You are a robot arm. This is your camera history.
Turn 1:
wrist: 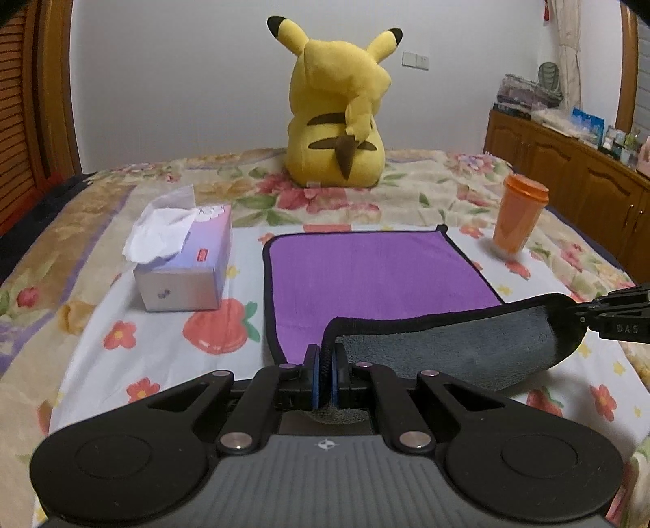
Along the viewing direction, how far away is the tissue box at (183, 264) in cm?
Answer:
27.4 centimetres
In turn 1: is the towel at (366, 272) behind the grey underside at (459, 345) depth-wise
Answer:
Yep
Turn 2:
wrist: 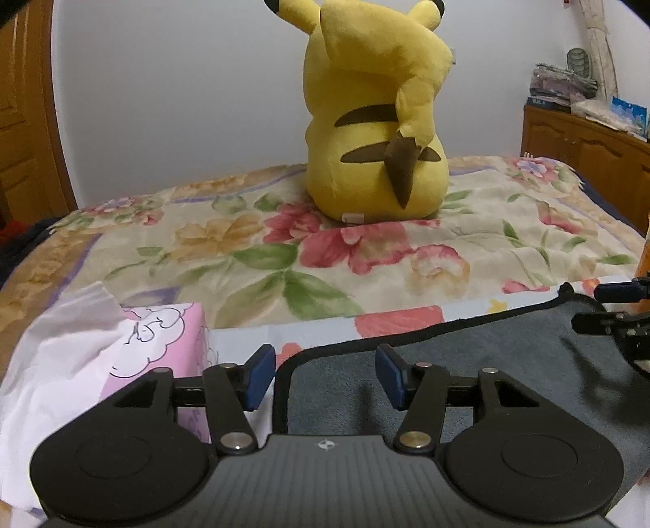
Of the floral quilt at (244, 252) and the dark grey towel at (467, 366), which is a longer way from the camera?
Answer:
The floral quilt
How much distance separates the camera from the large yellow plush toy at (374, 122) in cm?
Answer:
37.5 centimetres
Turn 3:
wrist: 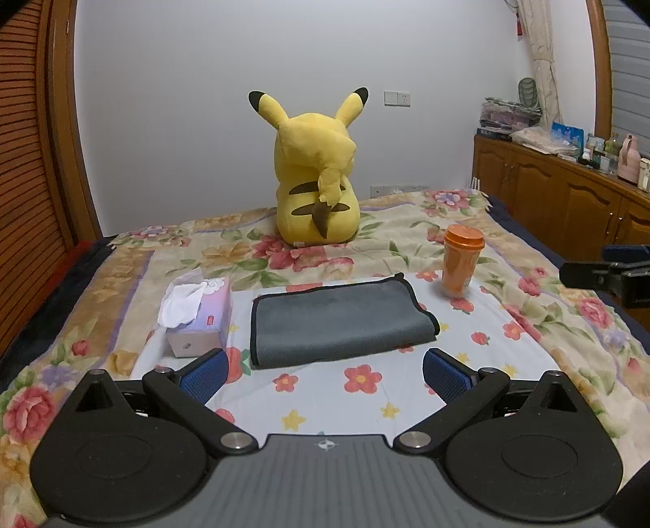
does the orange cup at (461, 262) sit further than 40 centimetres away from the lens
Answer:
Yep
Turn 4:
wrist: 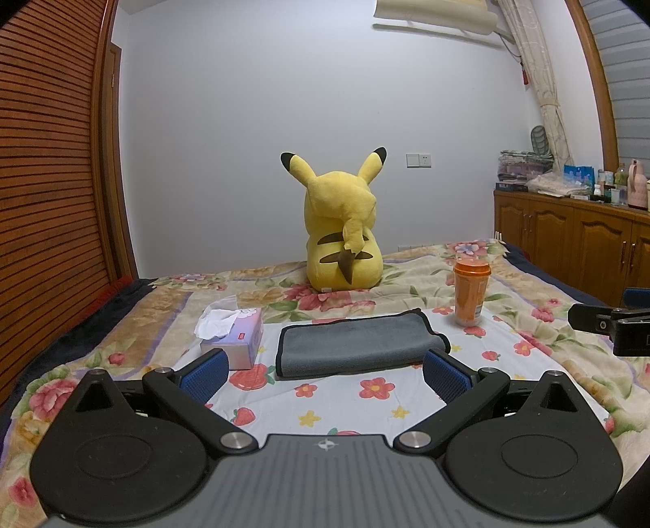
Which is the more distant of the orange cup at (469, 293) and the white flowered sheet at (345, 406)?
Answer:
The orange cup
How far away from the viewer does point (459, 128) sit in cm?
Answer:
172.6 centimetres
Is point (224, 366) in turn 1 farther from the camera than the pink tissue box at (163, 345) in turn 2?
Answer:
Yep
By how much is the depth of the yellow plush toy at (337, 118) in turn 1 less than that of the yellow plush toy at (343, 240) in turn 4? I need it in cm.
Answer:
26.7 centimetres
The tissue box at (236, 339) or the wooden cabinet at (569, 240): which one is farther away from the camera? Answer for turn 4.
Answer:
The wooden cabinet
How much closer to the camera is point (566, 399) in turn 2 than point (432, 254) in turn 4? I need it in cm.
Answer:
99.3 centimetres
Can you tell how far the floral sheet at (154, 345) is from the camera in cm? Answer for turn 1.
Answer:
25.8 centimetres
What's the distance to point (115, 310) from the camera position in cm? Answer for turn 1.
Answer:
28.3 centimetres
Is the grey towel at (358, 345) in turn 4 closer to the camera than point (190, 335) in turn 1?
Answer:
Nope
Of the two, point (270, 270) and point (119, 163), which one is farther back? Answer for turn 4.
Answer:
Point (119, 163)
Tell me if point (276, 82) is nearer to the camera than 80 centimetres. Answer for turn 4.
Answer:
Nope
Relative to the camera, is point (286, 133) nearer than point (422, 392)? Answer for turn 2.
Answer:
Nope
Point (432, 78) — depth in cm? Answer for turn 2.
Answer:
31.6 centimetres
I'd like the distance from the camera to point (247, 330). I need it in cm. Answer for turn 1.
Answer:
29.0 centimetres
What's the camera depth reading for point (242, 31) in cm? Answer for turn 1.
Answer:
108.1 centimetres
